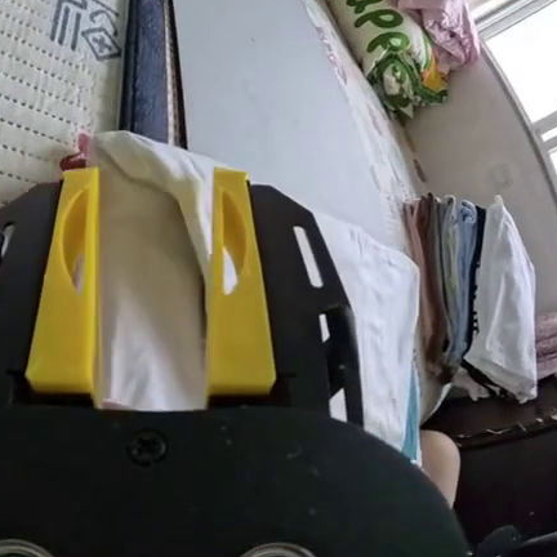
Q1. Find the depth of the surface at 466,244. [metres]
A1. roughly 1.347 m

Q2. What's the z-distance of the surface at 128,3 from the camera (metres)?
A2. roughly 0.344 m

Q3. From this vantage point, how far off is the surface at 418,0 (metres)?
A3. roughly 1.762 m

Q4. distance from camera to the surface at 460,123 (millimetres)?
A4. roughly 2477 mm

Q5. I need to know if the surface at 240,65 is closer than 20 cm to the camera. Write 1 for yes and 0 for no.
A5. 0

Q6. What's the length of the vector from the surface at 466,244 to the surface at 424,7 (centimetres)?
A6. roughly 150.7 cm

